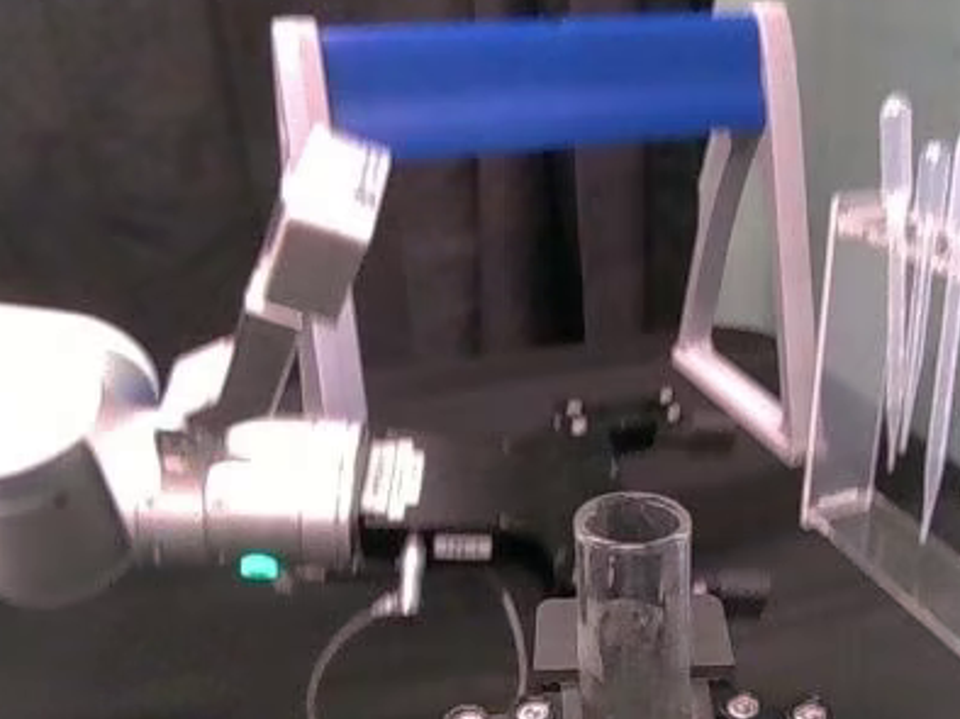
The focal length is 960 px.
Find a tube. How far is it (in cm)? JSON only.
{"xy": [634, 630], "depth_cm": 14.2}
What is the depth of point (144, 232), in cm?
121.3
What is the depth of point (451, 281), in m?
1.18
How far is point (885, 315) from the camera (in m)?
0.53
